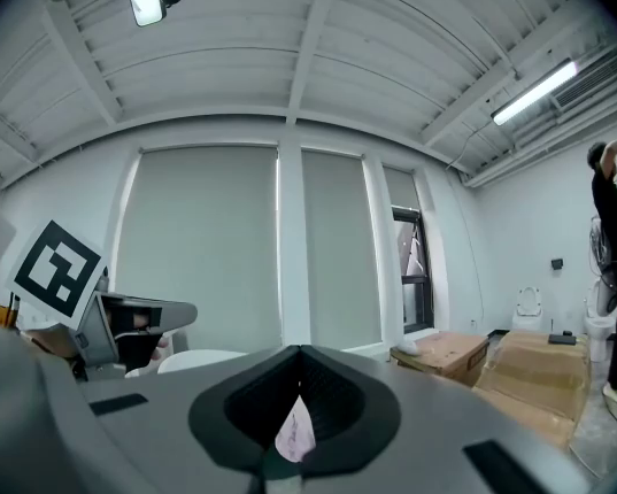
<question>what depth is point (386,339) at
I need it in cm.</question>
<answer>151.3 cm.</answer>
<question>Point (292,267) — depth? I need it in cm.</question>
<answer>135.5 cm.</answer>
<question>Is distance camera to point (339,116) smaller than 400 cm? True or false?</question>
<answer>True.</answer>
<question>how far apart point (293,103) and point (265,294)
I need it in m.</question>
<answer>1.777 m.</answer>
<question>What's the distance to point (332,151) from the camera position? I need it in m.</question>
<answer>1.861 m.</answer>
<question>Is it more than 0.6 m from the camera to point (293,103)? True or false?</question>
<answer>True.</answer>
